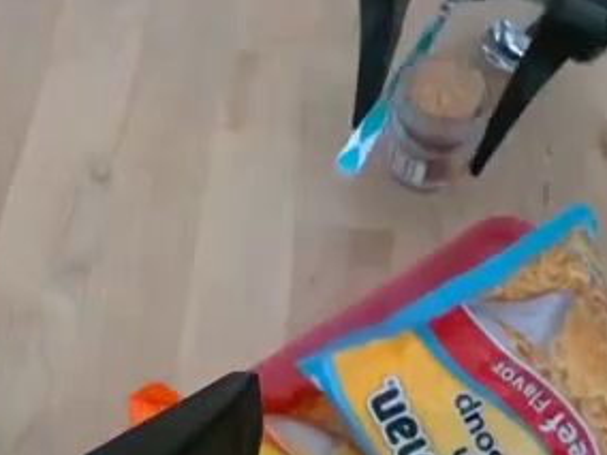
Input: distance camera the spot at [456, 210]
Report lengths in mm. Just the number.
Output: 347
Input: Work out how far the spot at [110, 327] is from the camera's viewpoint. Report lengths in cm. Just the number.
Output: 32.5
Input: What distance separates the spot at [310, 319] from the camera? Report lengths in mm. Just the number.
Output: 324
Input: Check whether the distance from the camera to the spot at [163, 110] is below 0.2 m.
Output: nope
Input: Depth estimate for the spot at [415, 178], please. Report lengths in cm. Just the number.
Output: 34.6
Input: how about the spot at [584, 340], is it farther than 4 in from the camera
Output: yep
